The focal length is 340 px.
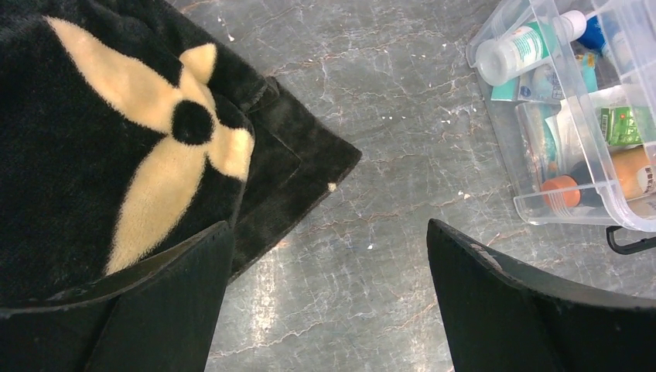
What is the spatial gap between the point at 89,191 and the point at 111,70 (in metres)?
0.07

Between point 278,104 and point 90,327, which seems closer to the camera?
point 90,327

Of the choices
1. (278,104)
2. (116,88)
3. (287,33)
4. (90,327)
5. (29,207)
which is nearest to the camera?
(90,327)

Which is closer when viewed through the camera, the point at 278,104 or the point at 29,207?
the point at 29,207

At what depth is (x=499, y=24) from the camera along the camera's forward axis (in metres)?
0.29

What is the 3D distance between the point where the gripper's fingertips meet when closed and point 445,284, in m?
0.05

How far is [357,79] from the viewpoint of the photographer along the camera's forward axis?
0.35 m

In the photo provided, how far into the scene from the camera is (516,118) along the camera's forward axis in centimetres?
34.5

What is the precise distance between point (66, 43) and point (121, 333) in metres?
0.15

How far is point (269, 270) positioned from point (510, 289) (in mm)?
269

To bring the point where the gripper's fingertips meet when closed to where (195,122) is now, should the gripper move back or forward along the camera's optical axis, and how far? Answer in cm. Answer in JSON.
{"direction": "forward", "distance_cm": 6.7}

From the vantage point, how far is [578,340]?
0.06 m

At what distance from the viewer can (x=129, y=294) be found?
74mm

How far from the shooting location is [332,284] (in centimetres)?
32.3

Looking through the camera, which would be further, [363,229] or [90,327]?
[363,229]

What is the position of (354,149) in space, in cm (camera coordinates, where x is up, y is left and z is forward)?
(3.7, -2.1, 33.0)

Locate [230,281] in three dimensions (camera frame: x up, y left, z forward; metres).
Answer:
(-0.089, 0.097, 0.315)

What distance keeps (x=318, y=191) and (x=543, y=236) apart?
9.17 inches

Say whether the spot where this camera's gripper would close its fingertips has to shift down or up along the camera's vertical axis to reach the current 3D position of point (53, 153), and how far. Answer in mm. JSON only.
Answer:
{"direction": "up", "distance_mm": 34}

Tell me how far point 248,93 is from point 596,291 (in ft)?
0.88

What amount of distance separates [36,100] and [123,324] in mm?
134

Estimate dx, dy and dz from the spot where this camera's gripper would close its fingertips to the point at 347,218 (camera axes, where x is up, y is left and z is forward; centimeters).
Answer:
(-1.2, -1.6, 18.1)

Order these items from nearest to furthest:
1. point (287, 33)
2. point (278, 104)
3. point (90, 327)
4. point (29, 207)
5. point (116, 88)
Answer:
point (90, 327) < point (29, 207) < point (116, 88) < point (278, 104) < point (287, 33)

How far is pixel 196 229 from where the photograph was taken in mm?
205

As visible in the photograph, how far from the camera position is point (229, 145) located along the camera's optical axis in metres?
0.24

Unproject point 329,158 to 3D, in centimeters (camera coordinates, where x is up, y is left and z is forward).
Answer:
(2.8, 0.3, 32.7)

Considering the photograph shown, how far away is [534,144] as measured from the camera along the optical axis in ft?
1.11
